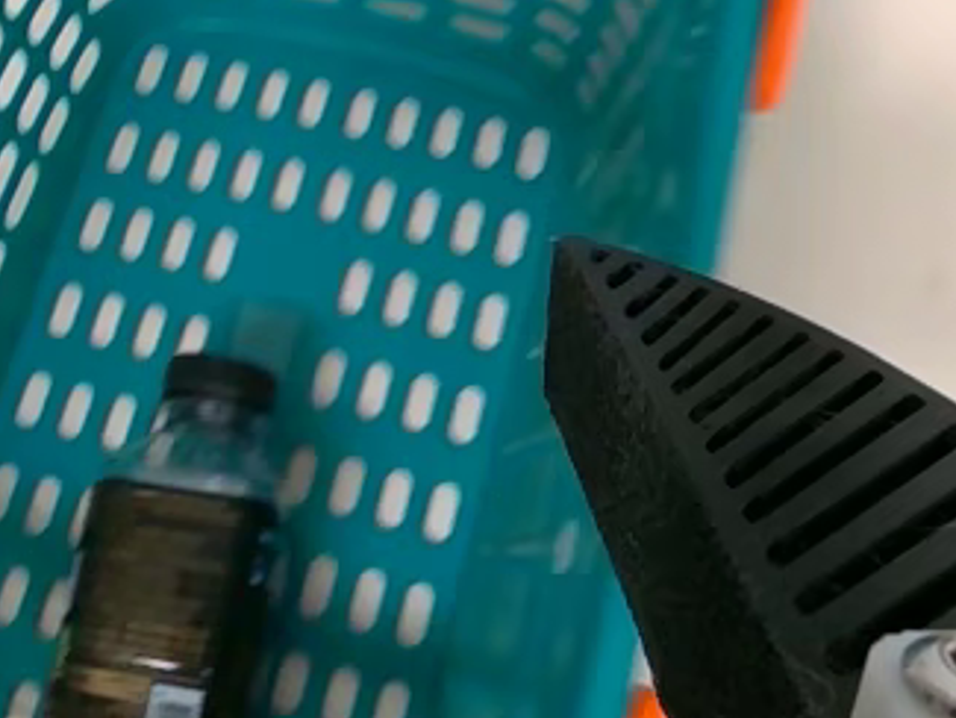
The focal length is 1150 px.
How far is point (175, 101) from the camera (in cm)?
49.1
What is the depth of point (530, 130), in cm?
46.8
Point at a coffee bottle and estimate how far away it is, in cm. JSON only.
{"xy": [151, 675], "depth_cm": 35.5}
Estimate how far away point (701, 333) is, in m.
0.113
